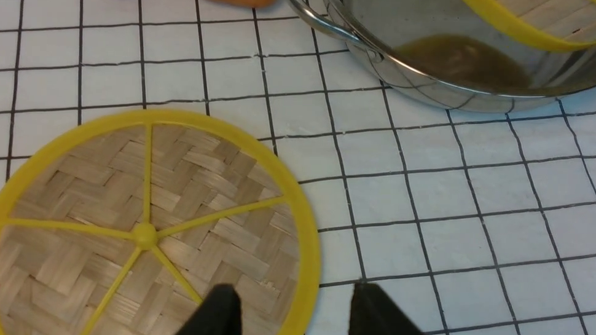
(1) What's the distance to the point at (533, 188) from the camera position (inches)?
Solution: 16.7 inches
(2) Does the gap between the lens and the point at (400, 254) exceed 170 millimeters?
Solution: yes
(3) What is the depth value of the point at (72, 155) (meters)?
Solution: 0.374 meters
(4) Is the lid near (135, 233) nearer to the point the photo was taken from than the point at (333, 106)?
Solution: yes
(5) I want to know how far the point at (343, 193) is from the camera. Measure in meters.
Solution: 0.403 meters
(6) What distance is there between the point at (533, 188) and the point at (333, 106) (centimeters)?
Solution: 16.2 centimeters
